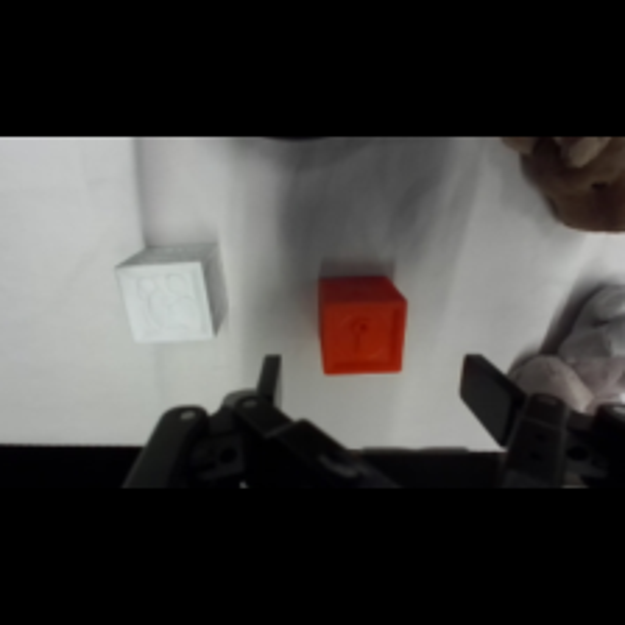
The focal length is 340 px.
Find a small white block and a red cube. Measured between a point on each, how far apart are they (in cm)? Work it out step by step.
Small white block: at (171, 294), depth ≈ 22.4 cm
Red cube: at (361, 319), depth ≈ 22.6 cm
Offset in the image plane ≈ 12.7 cm
Depth offset = 22.6 - 22.4 = 0.2 cm
Distance = √(offset in the image plane² + depth offset²) = √(12.7² + 0.2²) = 12.7 cm
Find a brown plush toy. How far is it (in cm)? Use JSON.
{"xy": [581, 179], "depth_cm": 20.4}
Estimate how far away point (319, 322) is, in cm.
26.6
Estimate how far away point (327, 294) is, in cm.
23.9
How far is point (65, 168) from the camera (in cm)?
23.6
